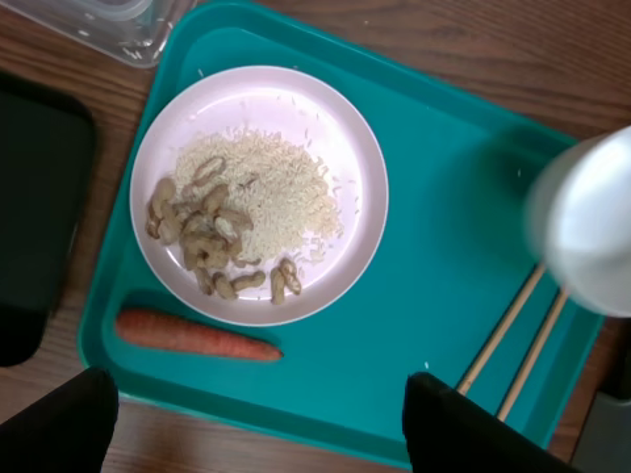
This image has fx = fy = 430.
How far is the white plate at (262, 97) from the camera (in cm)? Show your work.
Actual size ≈ 18.8 cm
Opposite edges: (258, 66), (258, 325)
Size in the image = 325 - 66 = 259 px
Depth = focal length · actual size / size in the image = 430 · 18.8 / 259 = 31.2 cm
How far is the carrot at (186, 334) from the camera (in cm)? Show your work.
Actual size ≈ 12.5 cm
Opposite edges: (115, 323), (280, 350)
Size in the image = √((280 - 115)² + (350 - 323)²) = 167 px
Depth = focal length · actual size / size in the image = 430 · 12.5 / 167 = 32.2 cm
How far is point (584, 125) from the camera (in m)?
0.35
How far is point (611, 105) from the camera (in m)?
0.35
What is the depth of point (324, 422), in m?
0.36
